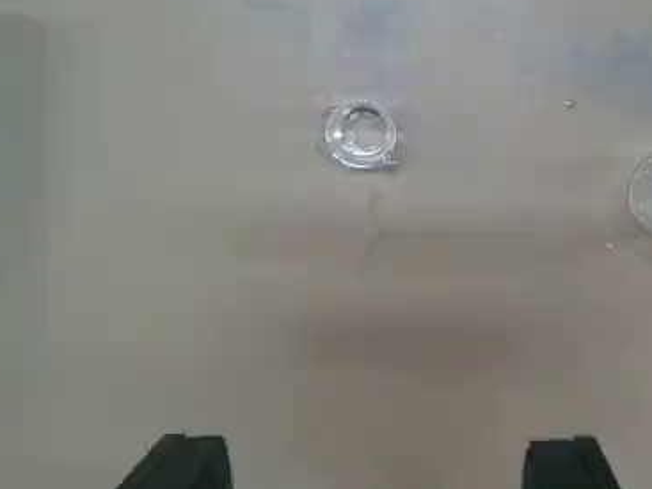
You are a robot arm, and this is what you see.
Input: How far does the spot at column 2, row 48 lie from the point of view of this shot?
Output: Looks like 57.4cm.
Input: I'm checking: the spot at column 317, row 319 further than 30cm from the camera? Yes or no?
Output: yes
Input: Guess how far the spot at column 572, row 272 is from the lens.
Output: Estimated at 55.6cm.
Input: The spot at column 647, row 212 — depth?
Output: Roughly 53.7cm.
